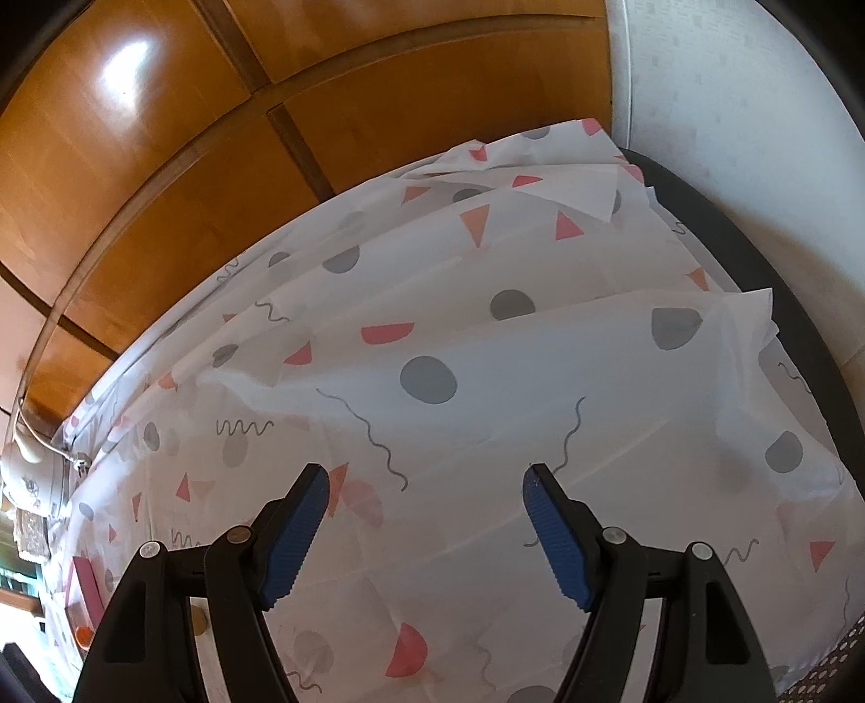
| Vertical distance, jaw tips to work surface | 5.7 cm |
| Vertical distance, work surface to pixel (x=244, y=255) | 2.6 cm |
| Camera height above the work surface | 18.5 cm |
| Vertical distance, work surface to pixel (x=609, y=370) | 3.0 cm |
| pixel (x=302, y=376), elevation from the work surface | 2.3 cm |
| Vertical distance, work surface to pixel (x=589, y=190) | 2.8 cm |
